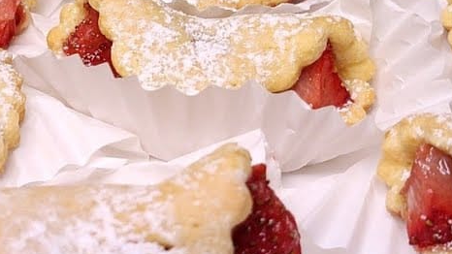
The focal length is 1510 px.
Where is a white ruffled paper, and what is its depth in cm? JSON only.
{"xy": [259, 106], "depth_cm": 31.9}
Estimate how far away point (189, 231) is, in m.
0.285
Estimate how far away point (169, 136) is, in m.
0.331
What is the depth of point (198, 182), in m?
0.290
